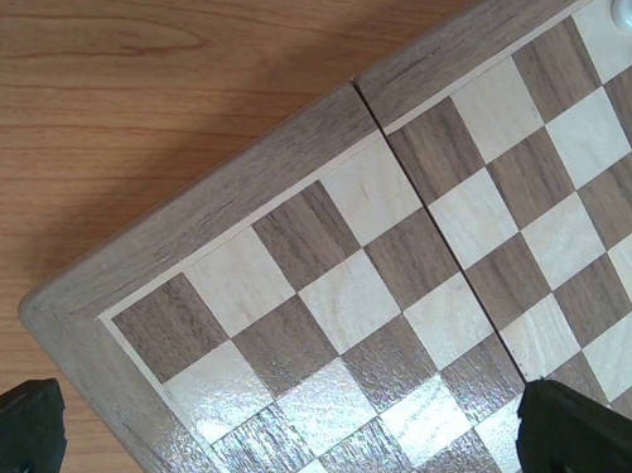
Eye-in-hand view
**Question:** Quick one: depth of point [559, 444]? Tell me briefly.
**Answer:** Point [559, 444] sits about 83 mm away.

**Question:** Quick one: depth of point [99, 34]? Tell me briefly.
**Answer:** Point [99, 34] sits about 179 mm away.

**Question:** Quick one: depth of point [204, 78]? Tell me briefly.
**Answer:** Point [204, 78] sits about 190 mm away.

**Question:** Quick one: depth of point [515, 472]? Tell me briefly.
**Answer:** Point [515, 472] sits about 216 mm away.

